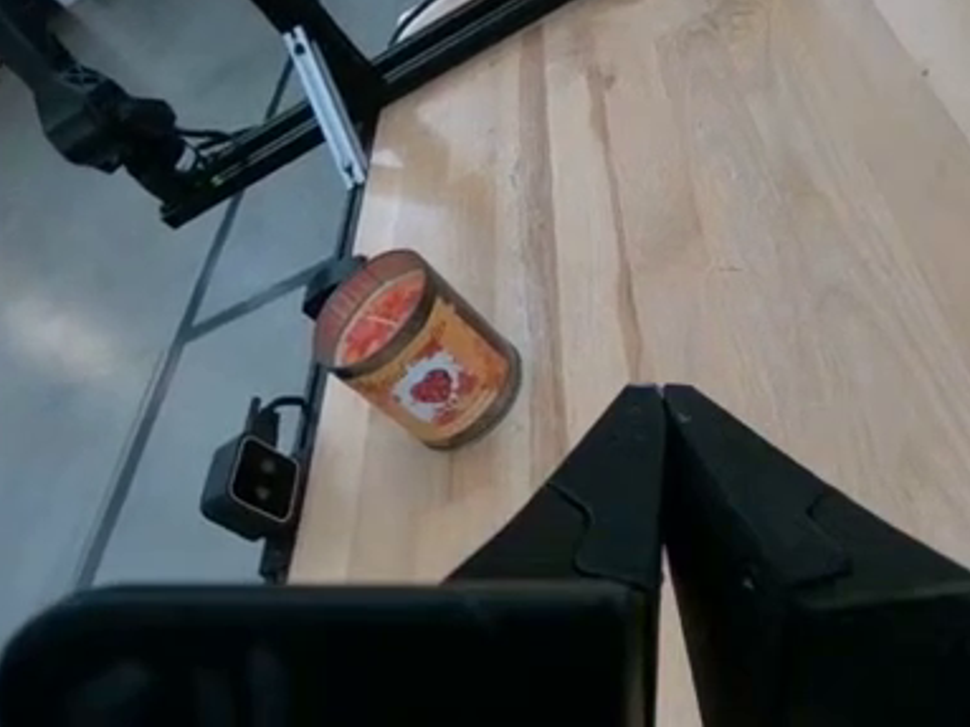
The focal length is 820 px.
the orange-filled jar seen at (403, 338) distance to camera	40.5 cm
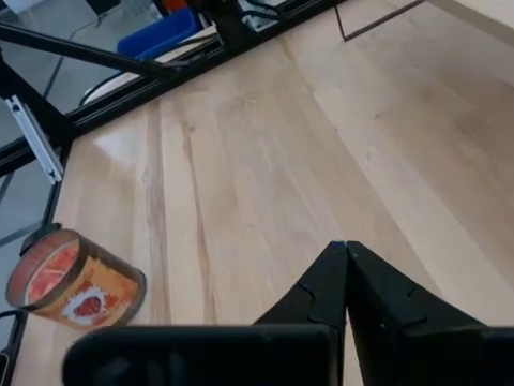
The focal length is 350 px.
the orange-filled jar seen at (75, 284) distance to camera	29.8 cm
